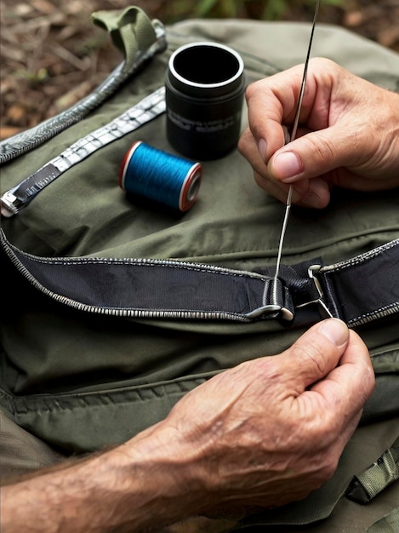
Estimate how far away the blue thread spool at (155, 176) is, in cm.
89.8
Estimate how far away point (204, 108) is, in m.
0.930
